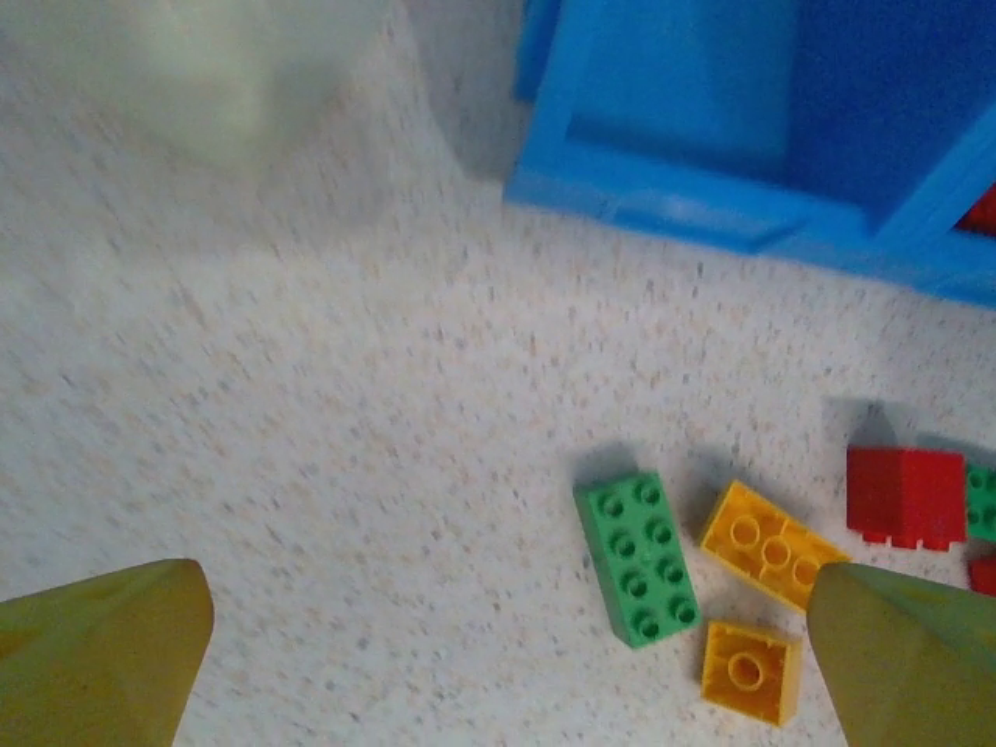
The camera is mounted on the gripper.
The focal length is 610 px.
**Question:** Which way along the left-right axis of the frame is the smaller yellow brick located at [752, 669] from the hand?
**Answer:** right

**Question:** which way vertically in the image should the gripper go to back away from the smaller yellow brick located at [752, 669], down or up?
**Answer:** up

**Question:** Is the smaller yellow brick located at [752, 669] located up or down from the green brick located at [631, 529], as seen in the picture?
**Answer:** down

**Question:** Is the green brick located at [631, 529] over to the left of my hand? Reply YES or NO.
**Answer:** NO

